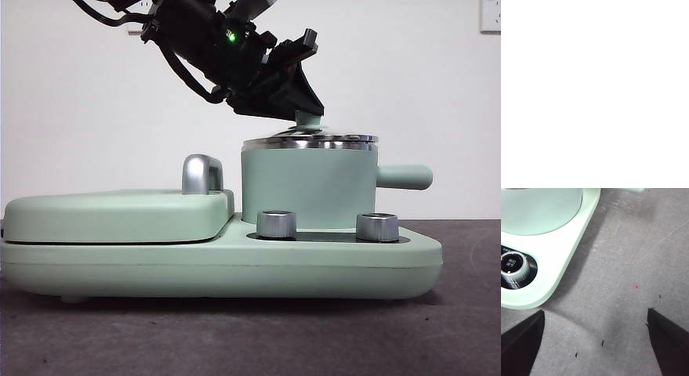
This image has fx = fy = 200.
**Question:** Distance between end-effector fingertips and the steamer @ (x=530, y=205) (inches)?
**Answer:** 6.5 inches

